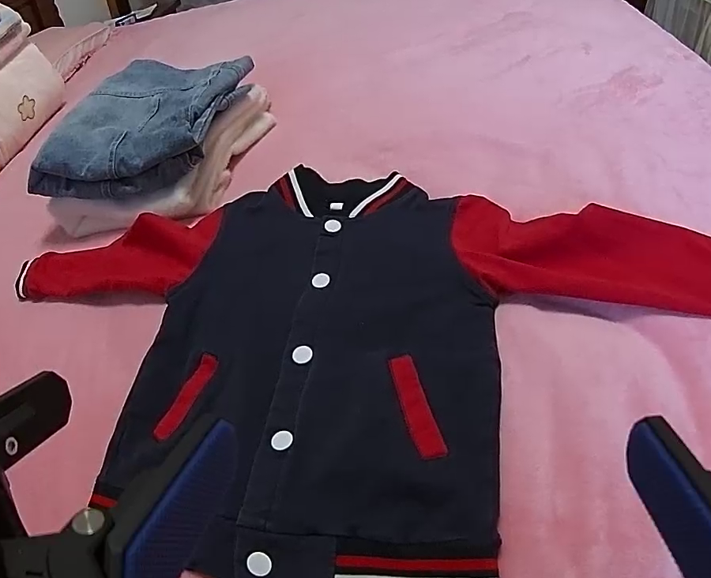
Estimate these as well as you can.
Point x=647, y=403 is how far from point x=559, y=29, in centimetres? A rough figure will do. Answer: ~79 centimetres
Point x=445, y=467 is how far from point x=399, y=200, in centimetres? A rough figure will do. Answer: ~29 centimetres
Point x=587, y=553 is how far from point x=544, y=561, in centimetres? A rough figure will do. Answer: ~3 centimetres
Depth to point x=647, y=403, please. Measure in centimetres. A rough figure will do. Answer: ~29 centimetres
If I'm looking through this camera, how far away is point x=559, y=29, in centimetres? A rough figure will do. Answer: ~78 centimetres
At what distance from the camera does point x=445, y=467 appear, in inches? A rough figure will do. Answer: ~11 inches
